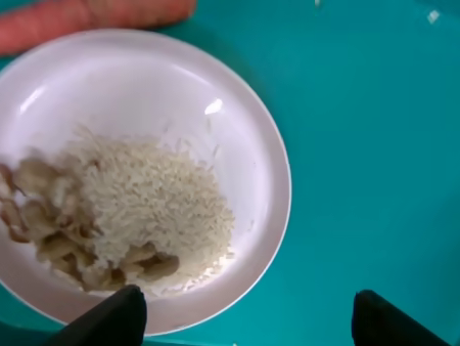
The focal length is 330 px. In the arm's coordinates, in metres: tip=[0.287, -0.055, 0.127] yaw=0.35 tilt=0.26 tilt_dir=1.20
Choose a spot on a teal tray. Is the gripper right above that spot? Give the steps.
Teal tray: at (413, 154)
Where the gripper would land: (216, 188)
Gap right in the image ≈ 0.143 m
Gap up in the image ≈ 0.018 m
Image right, in the arm's axes = (cos(yaw), sin(yaw)) = (cos(0.35), sin(0.35)) = (0.939, 0.343)
Image up, in the arm's axes = (-sin(yaw), cos(yaw)) = (-0.343, 0.939)
Move = gap right × image right + gap up × image up = 0.143 × (0.939, 0.343) + 0.018 × (-0.343, 0.939) = (0.128, 0.066) m
Target = tip + move = (0.287, -0.055) + (0.128, 0.066) = (0.415, 0.011) m
Distance to move = √(0.128² + 0.066²) = 0.144 m
Lined up (within 0.02 m)? 0.144 ≥ 0.02, so no
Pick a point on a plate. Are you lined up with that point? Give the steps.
Plate: at (127, 76)
Where the gripper would land: (216, 188)
Gap right in the image ≈ -0.049 m
Gap up in the image ≈ 0.067 m
Image right, in the arm's axes = (cos(yaw), sin(yaw)) = (cos(0.35), sin(0.35)) = (0.939, 0.343)
Image up, in the arm's axes = (-sin(yaw), cos(yaw)) = (-0.343, 0.939)
Move = gap right × image right + gap up × image up = -0.049 × (0.939, 0.343) + 0.067 × (-0.343, 0.939) = (-0.069, 0.046) m
Target = tip + move = (0.287, -0.055) + (-0.069, 0.046) = (0.218, -0.009) m
Distance to move = √((-0.069)² + 0.046²) = 0.083 m
Lined up (within 0.02 m)? 0.083 ≥ 0.02, so no
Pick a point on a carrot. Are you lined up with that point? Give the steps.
Carrot: at (35, 25)
Where the gripper would land: (216, 188)
Gap right in the image ≈ -0.085 m
Gap up in the image ≈ 0.088 m
Image right, in the arm's axes = (cos(yaw), sin(yaw)) = (cos(0.35), sin(0.35)) = (0.939, 0.343)
Image up, in the arm's axes = (-sin(yaw), cos(yaw)) = (-0.343, 0.939)
Move = gap right × image right + gap up × image up = -0.085 × (0.939, 0.343) + 0.088 × (-0.343, 0.939) = (-0.110, 0.053) m
Target = tip + move = (0.287, -0.055) + (-0.110, 0.053) = (0.177, -0.002) m
Distance to move = √((-0.110)² + 0.053²) = 0.122 m
Lined up (within 0.02 m)? 0.122 ≥ 0.02, so no
